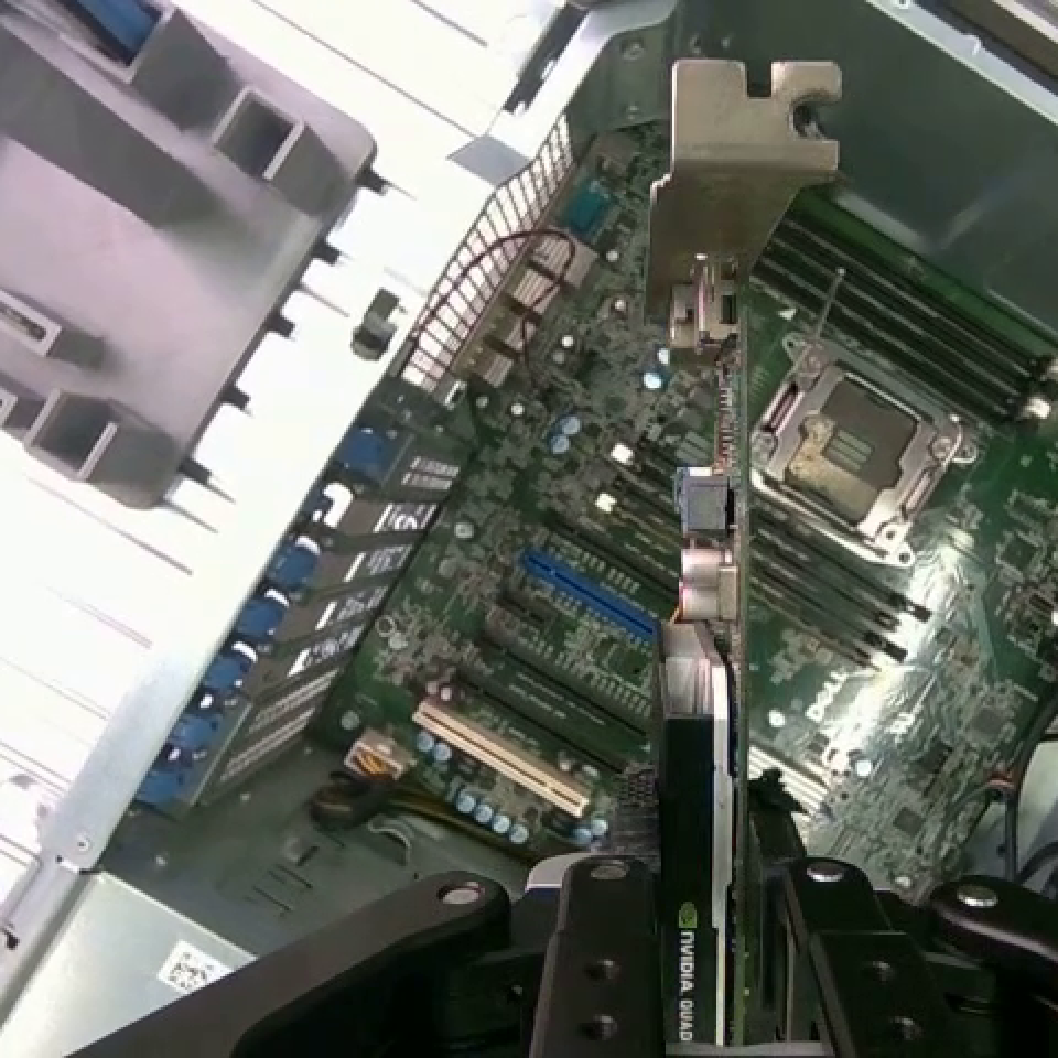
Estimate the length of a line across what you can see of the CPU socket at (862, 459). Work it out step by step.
True span ≈ 8.2 cm
Edges: (770, 406), (926, 497)
Span in the image = √((926 − 770)² + (497 − 406)²) = 181 px
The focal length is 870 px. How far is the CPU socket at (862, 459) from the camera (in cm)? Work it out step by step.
Distance from the camera = focal length × true span ÷ span in the image = 870 × 8.2 ÷ 181 = 39.4 cm
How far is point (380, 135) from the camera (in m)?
0.405
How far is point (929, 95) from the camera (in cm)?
27.4
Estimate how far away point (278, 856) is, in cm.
29.8
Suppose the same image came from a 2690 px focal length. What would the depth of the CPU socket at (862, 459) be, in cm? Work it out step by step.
Distance from the camera = focal length × true span ÷ span in the image = 2690 × 8.2 ÷ 181 = 121.9 cm
